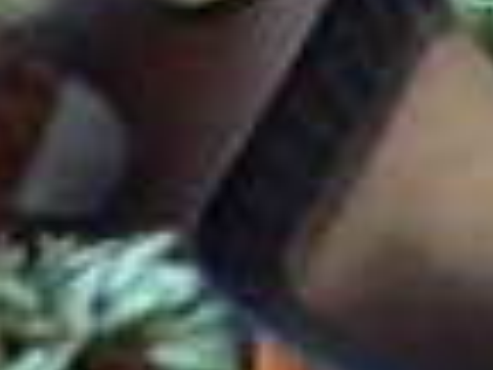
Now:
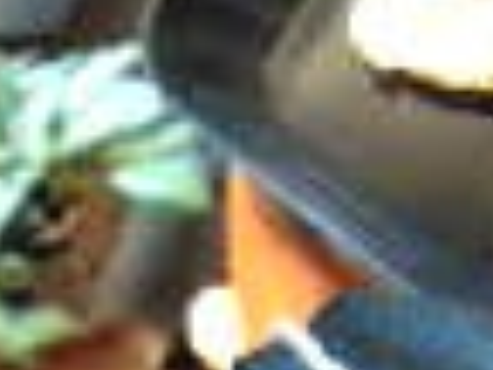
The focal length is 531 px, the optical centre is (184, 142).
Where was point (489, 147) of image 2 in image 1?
[486, 323]
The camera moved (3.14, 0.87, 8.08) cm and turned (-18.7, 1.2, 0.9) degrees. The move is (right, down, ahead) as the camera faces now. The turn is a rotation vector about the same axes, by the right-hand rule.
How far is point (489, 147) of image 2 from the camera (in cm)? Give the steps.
In image 1: (486, 323)
Lens distortion: too large to triangulate
Estimated depth ≈ 29.4 cm
